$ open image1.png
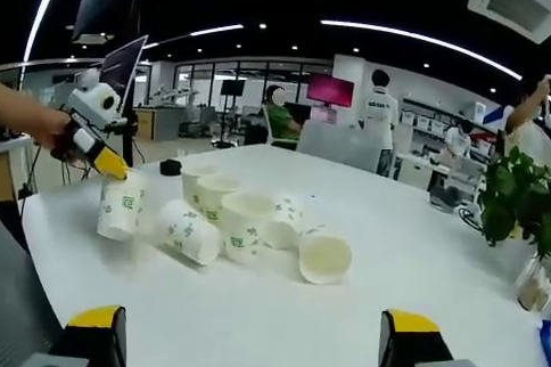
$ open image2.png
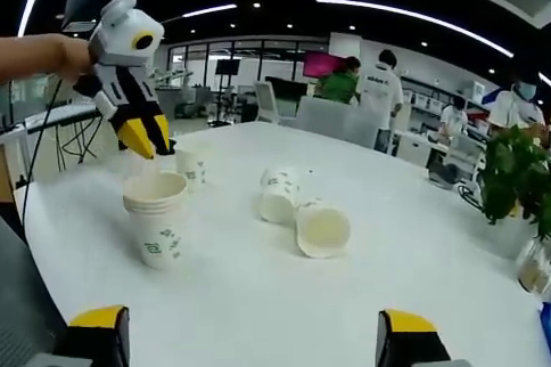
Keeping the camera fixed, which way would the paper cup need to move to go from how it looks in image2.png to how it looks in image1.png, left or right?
left
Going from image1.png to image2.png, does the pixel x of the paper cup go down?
no
